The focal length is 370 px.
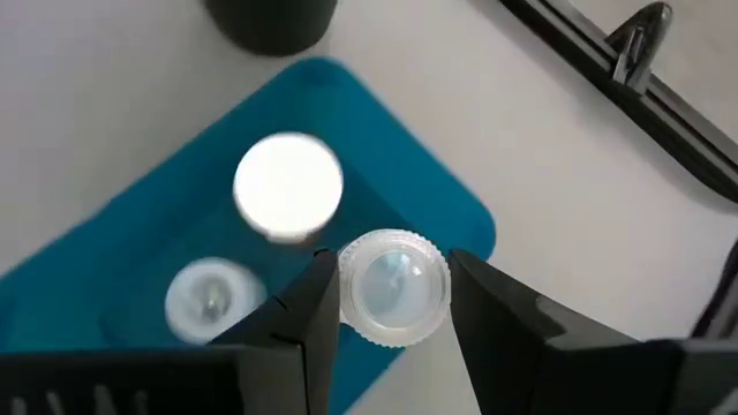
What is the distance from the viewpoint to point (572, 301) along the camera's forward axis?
0.233 meters

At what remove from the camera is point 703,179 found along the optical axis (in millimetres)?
266

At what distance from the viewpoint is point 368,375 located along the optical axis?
0.532ft

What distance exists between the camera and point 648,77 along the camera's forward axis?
253 millimetres

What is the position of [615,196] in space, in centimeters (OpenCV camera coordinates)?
(16.8, -0.6, 25.5)

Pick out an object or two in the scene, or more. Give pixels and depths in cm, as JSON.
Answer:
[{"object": "small white-capped medicine bottle", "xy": [392, 289], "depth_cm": 10.7}, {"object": "ribbed cap", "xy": [429, 256], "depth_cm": 11.1}]

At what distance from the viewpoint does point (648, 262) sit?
0.246 metres

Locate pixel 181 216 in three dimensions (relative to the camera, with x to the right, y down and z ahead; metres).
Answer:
(-0.097, 0.005, 0.199)

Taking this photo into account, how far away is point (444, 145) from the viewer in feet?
0.815

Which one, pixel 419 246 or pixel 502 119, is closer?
pixel 419 246

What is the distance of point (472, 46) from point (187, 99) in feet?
0.644

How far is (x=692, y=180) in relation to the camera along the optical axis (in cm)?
26.7

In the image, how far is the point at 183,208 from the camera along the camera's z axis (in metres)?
0.194

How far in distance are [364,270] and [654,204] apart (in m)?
0.249

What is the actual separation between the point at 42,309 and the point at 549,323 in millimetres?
201

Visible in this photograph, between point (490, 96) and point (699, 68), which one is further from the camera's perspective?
point (699, 68)

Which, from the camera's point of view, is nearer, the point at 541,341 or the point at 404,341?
the point at 541,341

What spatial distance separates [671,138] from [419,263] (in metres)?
0.261
